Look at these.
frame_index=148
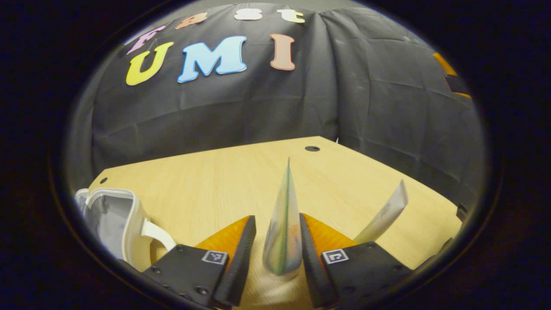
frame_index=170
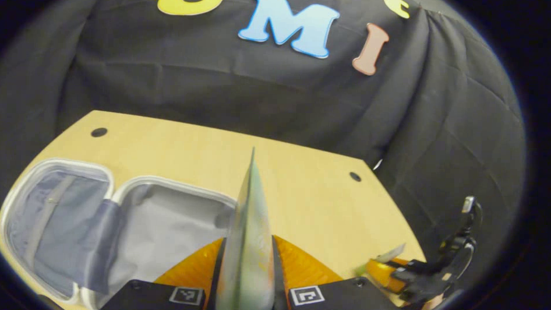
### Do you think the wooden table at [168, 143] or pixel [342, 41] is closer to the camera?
The wooden table at [168, 143]

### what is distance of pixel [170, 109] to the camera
755 mm

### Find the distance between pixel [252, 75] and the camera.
762 mm

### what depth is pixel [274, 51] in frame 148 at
658 mm

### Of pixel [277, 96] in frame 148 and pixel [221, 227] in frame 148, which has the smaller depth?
Pixel [221, 227] in frame 148

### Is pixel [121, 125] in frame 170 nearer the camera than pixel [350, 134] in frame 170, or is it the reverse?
Pixel [121, 125] in frame 170

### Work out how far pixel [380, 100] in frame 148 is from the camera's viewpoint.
553 mm

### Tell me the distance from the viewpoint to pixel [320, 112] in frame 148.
878 mm

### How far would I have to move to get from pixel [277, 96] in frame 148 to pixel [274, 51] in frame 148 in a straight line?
376 mm

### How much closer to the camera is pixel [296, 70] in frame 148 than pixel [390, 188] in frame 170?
148 mm

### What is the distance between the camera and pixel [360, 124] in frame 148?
712 mm

